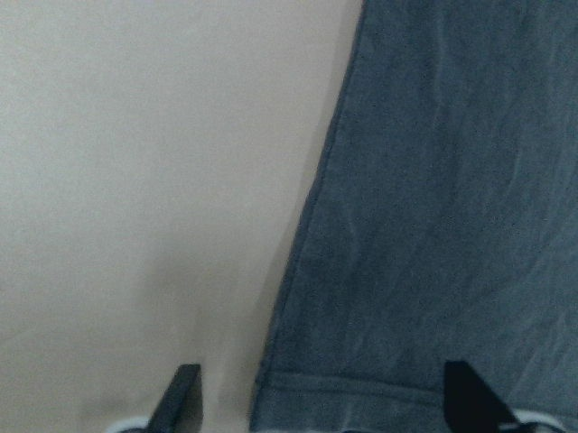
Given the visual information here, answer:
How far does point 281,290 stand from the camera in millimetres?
169

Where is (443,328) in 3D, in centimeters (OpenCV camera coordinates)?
(7.4, 5.3, 20.1)

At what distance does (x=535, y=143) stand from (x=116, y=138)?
21.3cm

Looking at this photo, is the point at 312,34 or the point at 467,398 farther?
the point at 312,34

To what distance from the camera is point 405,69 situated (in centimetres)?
19.8

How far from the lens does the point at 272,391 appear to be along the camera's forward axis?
0.165 metres

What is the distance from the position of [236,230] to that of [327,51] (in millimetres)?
87

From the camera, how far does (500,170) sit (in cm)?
22.0

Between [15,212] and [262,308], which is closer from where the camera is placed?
[15,212]

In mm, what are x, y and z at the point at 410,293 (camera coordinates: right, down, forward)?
(56, 34, 194)

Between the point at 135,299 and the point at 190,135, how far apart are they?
0.206 ft

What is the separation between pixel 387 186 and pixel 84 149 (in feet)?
0.408

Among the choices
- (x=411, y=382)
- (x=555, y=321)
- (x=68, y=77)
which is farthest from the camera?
(x=555, y=321)

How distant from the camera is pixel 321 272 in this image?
0.176m

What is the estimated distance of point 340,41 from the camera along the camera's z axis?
185 millimetres

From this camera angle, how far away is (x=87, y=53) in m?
0.145

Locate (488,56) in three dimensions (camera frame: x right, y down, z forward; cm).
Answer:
(10.4, -8.5, 21.9)

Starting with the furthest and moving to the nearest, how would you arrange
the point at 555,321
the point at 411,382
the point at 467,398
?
the point at 555,321
the point at 411,382
the point at 467,398

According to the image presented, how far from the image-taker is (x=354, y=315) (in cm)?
18.1

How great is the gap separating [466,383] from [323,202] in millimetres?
86

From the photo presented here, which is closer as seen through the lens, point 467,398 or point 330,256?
point 467,398

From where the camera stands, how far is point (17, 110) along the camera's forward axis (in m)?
0.136

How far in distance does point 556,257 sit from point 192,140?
0.206 meters
